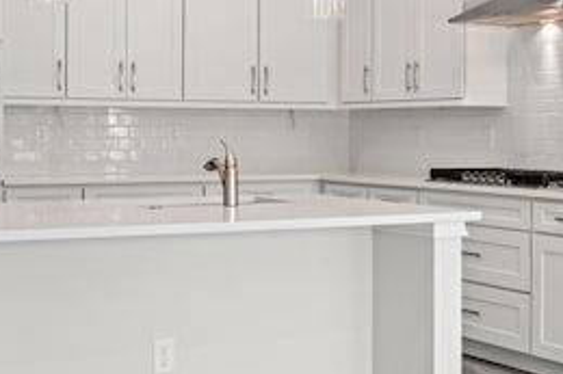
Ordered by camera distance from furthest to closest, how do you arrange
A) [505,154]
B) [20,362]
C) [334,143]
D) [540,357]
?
[334,143] > [505,154] > [540,357] > [20,362]

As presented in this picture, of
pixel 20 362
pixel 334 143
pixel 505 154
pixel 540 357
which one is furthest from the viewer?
pixel 334 143

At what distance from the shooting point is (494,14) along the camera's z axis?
566 cm

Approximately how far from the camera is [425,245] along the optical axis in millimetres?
3823

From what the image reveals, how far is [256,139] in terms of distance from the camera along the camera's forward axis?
24.3 feet

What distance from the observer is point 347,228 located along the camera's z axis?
3.97 meters

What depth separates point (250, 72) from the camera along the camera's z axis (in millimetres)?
6978

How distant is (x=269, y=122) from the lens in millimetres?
7443

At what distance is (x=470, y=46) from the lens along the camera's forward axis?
6.11 m

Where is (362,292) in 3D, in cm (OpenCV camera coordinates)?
(29, 38, 411)

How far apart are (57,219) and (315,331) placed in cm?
111

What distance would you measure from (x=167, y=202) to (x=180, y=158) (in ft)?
9.56

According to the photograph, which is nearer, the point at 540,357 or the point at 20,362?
the point at 20,362

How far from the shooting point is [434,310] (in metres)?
3.79

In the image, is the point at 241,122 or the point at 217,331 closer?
the point at 217,331

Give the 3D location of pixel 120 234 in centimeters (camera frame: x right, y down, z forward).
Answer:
(-45, 13, 314)

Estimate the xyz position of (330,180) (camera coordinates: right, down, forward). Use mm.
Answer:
(295, -42, 6904)

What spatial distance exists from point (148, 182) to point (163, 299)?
279 centimetres

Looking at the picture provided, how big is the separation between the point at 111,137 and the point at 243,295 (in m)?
3.24

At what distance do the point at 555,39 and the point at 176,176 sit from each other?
232 cm

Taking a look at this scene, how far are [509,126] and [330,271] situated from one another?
2506 mm

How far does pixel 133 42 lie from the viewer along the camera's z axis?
6.59 meters

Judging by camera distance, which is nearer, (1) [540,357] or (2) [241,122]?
(1) [540,357]
